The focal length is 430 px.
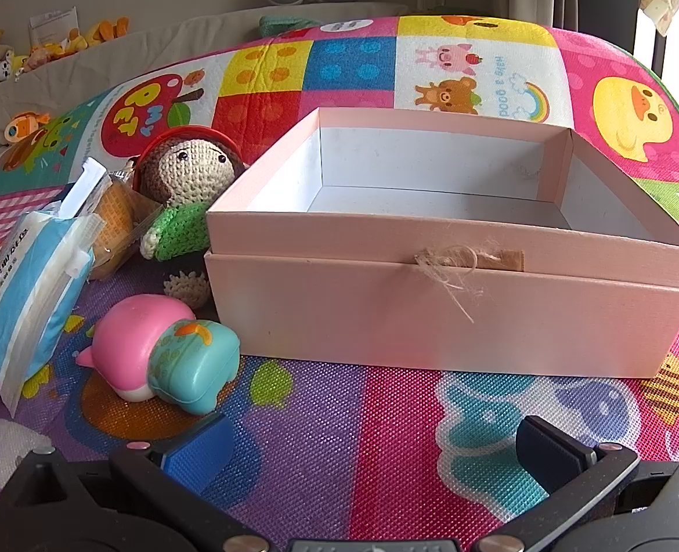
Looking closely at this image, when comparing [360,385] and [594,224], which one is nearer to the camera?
[360,385]

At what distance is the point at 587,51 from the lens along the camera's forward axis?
425 mm

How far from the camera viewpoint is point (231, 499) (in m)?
0.128

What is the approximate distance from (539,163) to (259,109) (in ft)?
0.968

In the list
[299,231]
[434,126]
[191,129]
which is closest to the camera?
[299,231]

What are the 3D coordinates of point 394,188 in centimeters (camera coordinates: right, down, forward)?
(4.2, -6.7, 32.5)

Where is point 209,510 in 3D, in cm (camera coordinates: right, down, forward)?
(-2.3, 3.9, 6.3)

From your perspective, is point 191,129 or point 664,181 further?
point 664,181

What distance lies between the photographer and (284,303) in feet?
0.539

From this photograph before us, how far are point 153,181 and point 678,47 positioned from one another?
3.383m

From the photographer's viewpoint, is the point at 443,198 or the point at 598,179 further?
the point at 443,198

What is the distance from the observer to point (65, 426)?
15.3 cm

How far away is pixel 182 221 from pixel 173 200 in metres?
0.023

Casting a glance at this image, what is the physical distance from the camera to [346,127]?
306mm

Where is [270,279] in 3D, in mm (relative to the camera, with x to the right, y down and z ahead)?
(-26, 1, 160)

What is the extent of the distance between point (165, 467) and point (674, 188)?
482 mm

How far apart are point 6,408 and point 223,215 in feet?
0.486

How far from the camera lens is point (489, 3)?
0.954 m

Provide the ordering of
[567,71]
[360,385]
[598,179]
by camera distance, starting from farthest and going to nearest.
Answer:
[567,71], [598,179], [360,385]

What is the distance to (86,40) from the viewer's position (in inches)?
47.17

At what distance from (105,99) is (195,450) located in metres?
0.578

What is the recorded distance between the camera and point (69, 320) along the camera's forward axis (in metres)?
0.215

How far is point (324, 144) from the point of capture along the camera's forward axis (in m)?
0.314
